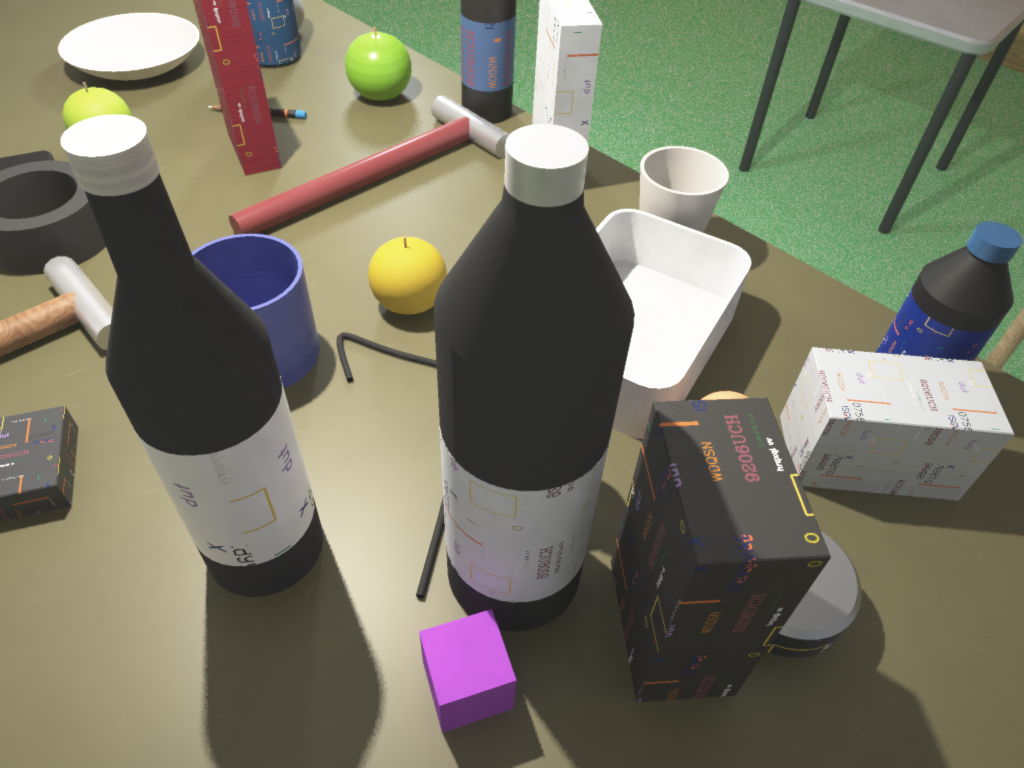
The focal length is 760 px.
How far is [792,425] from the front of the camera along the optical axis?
57.2 cm

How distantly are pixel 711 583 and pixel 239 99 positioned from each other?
648 mm

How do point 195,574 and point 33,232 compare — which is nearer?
point 195,574

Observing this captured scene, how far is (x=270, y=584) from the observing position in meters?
0.48

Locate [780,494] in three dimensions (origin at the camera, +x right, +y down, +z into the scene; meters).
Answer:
(0.124, 0.051, 0.353)

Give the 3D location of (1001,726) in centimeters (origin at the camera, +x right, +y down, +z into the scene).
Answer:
(28.8, 20.2, 44.9)

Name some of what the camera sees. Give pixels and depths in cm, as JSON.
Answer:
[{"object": "box", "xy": [566, 64], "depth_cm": 69.9}, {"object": "cup", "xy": [681, 177], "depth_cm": 72.7}]

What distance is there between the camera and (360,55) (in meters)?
0.86

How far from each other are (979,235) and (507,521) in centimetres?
38.7

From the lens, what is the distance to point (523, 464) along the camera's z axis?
346 mm

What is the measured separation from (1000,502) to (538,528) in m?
0.38

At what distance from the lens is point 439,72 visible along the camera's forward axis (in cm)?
97.0

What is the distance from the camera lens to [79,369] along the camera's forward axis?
61.0 centimetres

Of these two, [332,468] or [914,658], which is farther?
[332,468]

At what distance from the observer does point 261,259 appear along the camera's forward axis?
611mm

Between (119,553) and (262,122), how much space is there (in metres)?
0.46

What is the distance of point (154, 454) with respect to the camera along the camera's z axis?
38.3 cm

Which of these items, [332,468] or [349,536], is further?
[332,468]
